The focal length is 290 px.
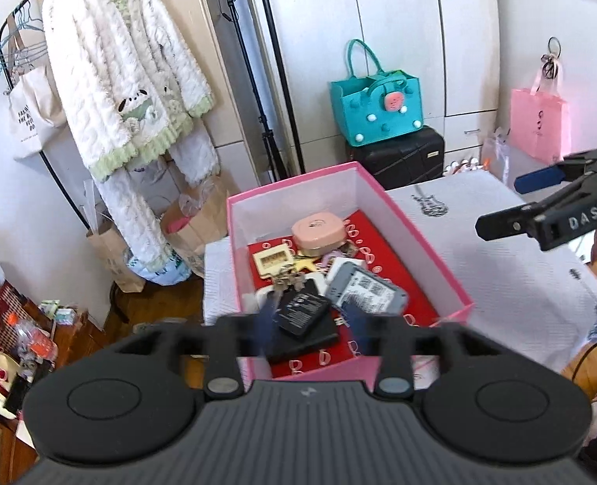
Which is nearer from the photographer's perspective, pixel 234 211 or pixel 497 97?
pixel 234 211

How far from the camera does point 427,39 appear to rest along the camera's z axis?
85.9 centimetres

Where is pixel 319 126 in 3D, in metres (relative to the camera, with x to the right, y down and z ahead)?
(0.080, -0.448, 1.064)

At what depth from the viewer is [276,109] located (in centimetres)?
104.8

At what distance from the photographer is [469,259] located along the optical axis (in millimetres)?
388

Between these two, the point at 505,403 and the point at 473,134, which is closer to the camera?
the point at 505,403

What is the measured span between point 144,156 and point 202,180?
0.446 metres

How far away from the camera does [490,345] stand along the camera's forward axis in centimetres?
6.9

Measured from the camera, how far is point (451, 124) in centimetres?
113.5

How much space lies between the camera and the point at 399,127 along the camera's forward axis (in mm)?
928

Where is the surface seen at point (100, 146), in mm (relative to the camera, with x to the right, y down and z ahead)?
(-460, -216, 532)

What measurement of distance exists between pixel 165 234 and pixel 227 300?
686mm

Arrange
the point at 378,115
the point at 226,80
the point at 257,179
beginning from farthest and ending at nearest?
the point at 257,179
the point at 226,80
the point at 378,115

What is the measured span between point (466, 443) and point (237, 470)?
42 millimetres

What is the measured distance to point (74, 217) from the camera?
103.0 cm

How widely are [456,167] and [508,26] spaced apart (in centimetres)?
79.9

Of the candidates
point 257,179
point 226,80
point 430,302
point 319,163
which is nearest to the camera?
point 430,302

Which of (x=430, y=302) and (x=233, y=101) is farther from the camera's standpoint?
(x=233, y=101)

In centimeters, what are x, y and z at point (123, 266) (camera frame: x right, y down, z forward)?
(-75.8, 10.7, 110.0)

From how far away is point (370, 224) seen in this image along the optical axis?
0.443 meters

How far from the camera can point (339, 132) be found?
43.05 inches

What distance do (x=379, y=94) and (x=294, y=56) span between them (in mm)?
329

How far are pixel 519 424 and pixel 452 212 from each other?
497mm
